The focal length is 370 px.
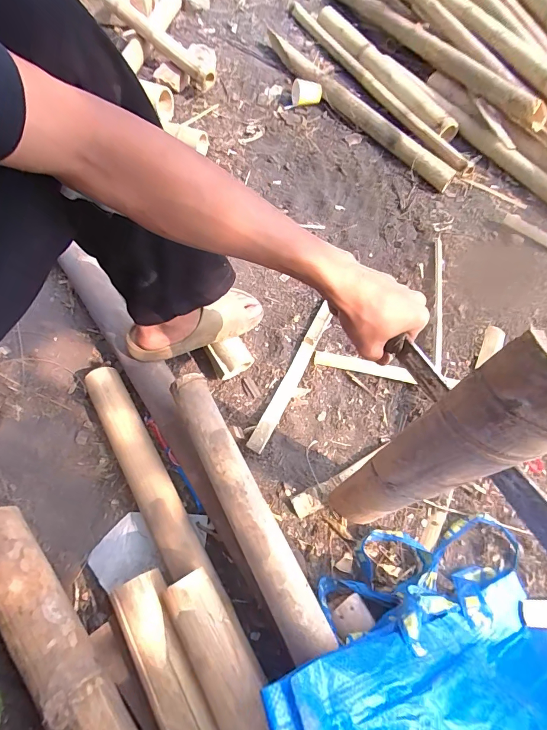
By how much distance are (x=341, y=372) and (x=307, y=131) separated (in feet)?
2.496

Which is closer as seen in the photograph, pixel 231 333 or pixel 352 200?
pixel 231 333

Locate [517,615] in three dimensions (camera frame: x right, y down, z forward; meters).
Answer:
(0.394, 0.404, 0.598)

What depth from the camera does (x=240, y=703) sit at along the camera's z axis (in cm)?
43.4

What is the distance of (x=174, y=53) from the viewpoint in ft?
3.538

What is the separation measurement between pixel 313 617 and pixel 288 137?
114.8cm

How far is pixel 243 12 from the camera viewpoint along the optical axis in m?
1.313

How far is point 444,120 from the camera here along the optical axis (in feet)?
3.310

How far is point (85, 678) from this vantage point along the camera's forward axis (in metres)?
0.471

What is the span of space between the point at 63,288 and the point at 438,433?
2.744 ft

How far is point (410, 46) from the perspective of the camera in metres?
1.172

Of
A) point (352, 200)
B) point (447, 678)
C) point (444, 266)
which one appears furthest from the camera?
point (352, 200)

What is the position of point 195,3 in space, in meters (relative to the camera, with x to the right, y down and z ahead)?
(-0.269, -1.247, 1.279)

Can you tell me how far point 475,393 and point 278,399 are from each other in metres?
0.498

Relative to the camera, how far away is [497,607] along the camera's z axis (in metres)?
0.592

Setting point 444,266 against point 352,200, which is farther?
point 352,200

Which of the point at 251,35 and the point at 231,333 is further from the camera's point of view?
the point at 251,35

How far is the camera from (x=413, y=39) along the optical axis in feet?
3.781

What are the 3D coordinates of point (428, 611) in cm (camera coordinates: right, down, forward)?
(23.4, 37.1, 55.7)

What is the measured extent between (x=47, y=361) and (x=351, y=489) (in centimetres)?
64.3

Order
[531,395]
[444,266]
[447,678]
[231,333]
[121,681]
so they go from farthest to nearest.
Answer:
[444,266] → [231,333] → [121,681] → [447,678] → [531,395]

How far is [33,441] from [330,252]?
2.126ft

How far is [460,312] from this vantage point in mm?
826
